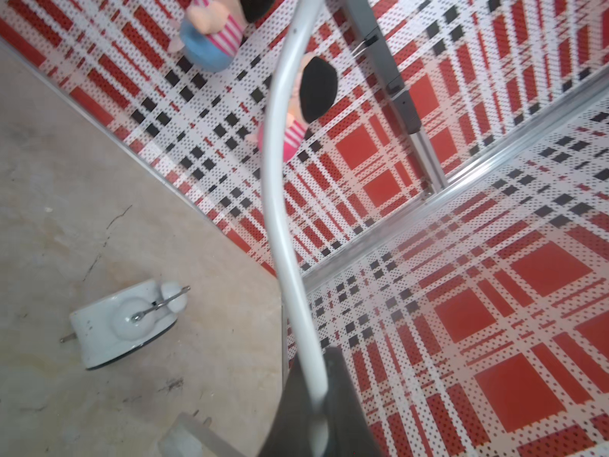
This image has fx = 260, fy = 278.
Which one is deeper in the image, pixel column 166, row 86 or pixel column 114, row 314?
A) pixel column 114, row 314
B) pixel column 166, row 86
B) pixel column 166, row 86
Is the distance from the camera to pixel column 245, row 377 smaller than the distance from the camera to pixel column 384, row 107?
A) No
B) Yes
B) Yes
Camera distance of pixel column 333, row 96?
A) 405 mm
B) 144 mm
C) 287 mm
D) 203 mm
A) 405 mm
